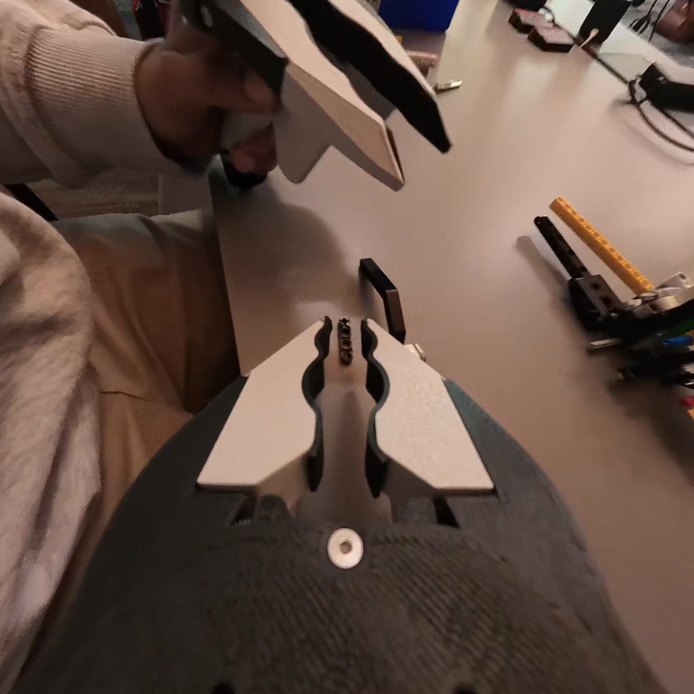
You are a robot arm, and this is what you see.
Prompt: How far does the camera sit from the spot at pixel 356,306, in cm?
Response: 19.8 centimeters

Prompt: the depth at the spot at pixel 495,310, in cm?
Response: 21.1 centimeters

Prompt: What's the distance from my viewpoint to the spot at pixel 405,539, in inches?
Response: 2.0 inches

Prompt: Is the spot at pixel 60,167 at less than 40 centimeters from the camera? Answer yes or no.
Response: yes

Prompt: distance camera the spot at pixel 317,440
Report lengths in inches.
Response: 2.9 inches

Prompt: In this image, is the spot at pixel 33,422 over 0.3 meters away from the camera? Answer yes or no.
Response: no

